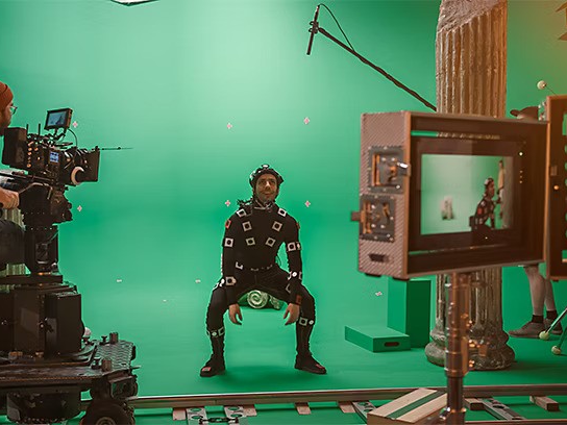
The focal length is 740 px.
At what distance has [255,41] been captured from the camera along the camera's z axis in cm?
748

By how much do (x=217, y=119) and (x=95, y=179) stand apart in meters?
3.76

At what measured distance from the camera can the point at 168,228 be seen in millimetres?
7473

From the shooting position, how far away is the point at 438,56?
5304 millimetres

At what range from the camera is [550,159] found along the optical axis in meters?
2.90

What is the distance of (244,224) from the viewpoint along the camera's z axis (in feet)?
16.4

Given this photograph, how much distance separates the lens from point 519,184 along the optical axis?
292 centimetres

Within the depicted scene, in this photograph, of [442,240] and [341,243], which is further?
[341,243]

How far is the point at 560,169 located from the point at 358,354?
2.80 meters

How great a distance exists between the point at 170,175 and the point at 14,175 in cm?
383

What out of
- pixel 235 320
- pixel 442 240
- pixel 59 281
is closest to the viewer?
pixel 442 240

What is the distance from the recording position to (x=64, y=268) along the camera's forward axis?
7221mm

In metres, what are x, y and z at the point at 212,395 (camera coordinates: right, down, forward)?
(-0.39, 0.99, 4.02)

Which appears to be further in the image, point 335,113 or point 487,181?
point 335,113

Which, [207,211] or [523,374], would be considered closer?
[523,374]

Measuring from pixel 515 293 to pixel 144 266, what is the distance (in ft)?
12.2

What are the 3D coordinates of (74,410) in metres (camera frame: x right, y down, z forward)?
(-1.03, 0.98, 3.63)

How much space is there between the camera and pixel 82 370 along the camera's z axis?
11.4 feet

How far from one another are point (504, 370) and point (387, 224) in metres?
2.93

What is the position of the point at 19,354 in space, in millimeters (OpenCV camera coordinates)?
(-1298, 699, 3609)

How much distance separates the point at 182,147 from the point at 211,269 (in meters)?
1.28

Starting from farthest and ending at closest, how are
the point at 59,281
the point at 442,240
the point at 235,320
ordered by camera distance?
the point at 235,320, the point at 59,281, the point at 442,240

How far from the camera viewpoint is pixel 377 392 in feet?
13.8
